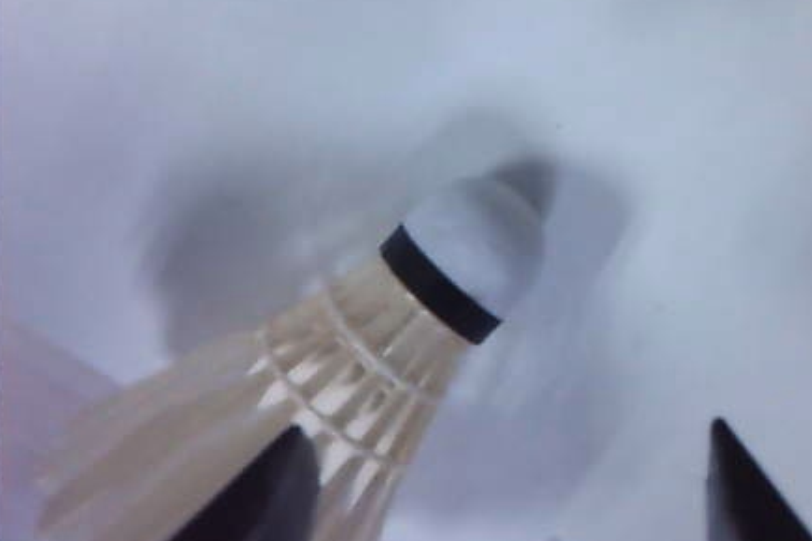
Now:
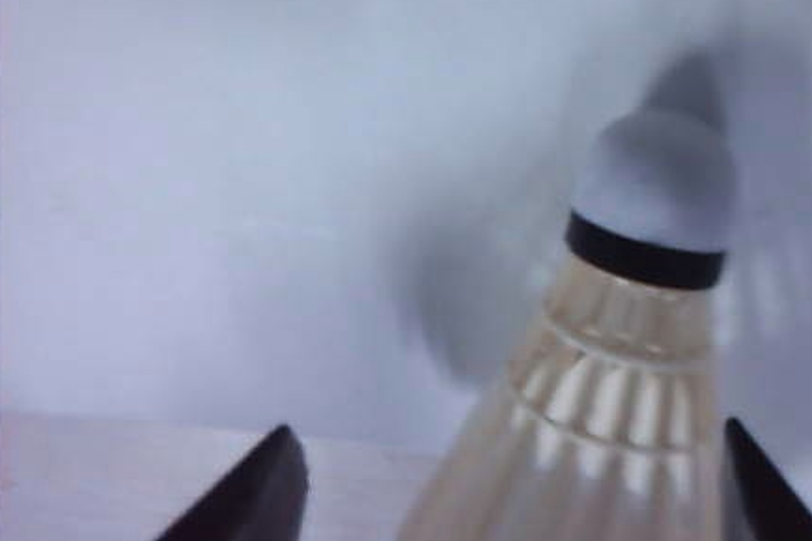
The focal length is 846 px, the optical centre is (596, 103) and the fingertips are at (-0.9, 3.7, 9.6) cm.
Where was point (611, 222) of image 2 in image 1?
[448, 267]
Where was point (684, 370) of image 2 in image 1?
[419, 398]
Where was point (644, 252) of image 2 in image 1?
[454, 297]
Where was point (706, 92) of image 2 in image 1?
[542, 191]
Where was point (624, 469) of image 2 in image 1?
[329, 447]
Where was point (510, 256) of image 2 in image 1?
[292, 256]
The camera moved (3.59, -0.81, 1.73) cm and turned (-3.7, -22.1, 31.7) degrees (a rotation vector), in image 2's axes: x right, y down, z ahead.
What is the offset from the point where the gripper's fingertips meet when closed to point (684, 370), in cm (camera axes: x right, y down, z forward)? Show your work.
In image 1: (419, 398)
Lens distortion: small
Corrected for the turn = (419, 398) rotated by (3.7, 22.1, -31.7) degrees = (903, 307)
Disparity in x = 903 − 684 = 219 px
Pixels from centre = 903 − 596 = 307 px
Depth = (focal length × move right − pixels from centre × move ahead) ÷ disparity = (846 × 3.59 − 307 × 1.73) ÷ 219 = (3037.14 − 531.11) ÷ 219 = 2506.03 ÷ 219 = 11.4 cm
Right of the camera = (x − centre x) × depth ÷ focal length = (684 − 596) × 11.4 ÷ 846 = 1.2 cm
Down from the camera = (y − centre y) × depth ÷ focal length = (370 − 103) × 11.4 ÷ 846 = 3.6 cm
Offset = (right, down, depth) − fingertips = (1.2, 3.6, 11.4) − (-0.9, 3.7, 9.6) = (2.1, -0.1, 1.8) cm
Between the fingers? no
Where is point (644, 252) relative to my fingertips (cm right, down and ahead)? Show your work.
In image 1: (454, 297)
Lens distortion: small
Corrected for the turn = (454, 297) rotated by (3.7, 22.1, -31.7) degrees = (880, 204)
Disparity in x = 880 − 644 = 236 px
Pixels from centre = 880 − 596 = 284 px
Depth = (focal length × move right − pixels from centre × move ahead) ÷ disparity = (846 × 3.59 − 284 × 1.73) ÷ 236 = (3037.14 − 491.32) ÷ 236 = 2545.82 ÷ 236 = 10.8 cm
Right of the camera = (x − centre x) × depth ÷ focal length = (644 − 596) × 10.8 ÷ 846 = 0.6 cm
Down from the camera = (y − centre y) × depth ÷ focal length = (252 − 103) × 10.8 ÷ 846 = 1.9 cm
Offset = (right, down, depth) − fingertips = (0.6, 1.9, 10.8) − (-0.9, 3.7, 9.6) = (1.5, -1.8, 1.2) cm
Between the fingers? no
